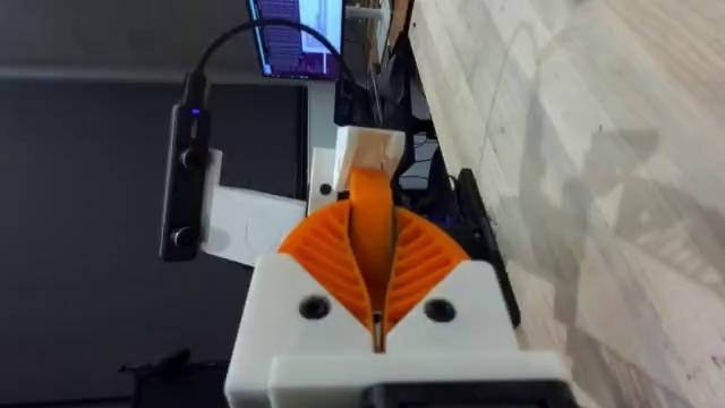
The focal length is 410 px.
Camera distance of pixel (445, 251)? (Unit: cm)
13.8cm
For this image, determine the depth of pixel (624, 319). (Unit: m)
0.261m
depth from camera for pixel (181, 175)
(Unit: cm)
33.1cm
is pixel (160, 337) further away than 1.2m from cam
yes
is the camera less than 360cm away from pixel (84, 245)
yes
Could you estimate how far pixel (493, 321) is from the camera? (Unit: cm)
10.6cm
